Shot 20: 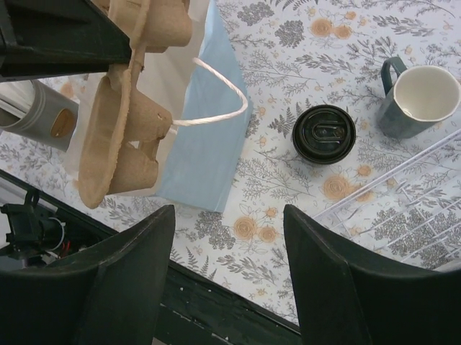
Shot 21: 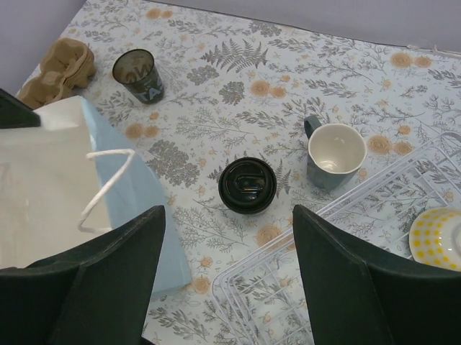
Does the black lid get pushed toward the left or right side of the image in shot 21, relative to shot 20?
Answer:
left
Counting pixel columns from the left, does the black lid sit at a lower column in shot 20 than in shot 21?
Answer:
no
